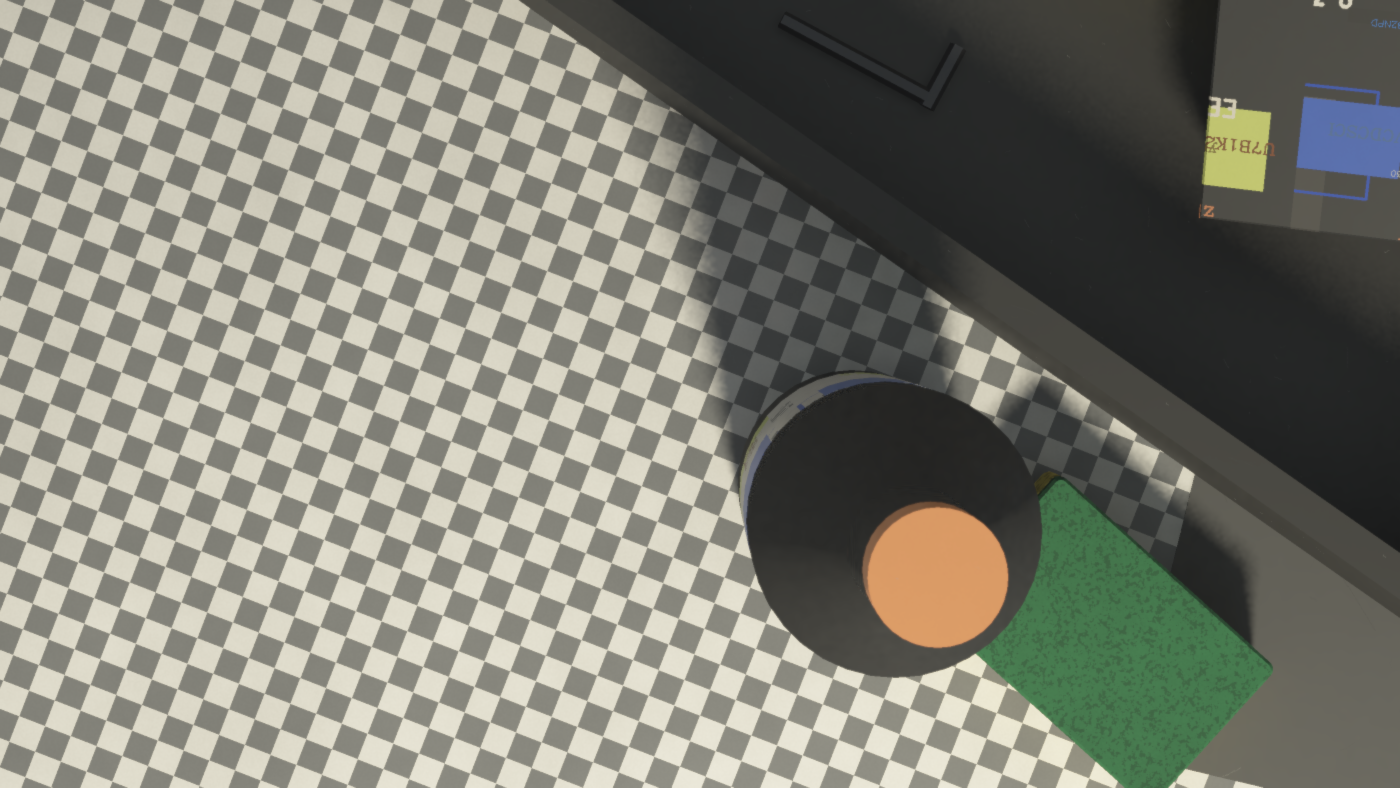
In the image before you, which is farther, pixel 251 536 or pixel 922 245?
pixel 251 536

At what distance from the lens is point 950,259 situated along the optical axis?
2.507 feet

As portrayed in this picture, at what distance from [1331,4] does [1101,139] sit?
10.3 centimetres

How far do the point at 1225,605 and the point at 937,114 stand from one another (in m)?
0.189

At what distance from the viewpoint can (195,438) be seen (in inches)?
33.12

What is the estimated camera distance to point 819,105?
0.834m

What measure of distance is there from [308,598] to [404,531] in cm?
3.9

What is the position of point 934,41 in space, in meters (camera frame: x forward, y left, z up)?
(0.834, -0.077, 0.116)

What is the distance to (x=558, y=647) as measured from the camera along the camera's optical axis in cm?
84.3

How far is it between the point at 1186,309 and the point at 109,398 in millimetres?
358

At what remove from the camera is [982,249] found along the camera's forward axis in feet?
2.743

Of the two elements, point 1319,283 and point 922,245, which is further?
point 1319,283

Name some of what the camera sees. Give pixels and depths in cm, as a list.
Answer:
- bottle (887, 522): 55.0 cm

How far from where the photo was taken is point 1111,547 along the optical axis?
2.665 feet

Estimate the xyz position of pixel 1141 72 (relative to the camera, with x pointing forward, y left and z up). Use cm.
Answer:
(83.4, -14.5, 10.6)

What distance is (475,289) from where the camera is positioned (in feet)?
2.755

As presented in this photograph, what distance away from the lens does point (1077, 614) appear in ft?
2.667
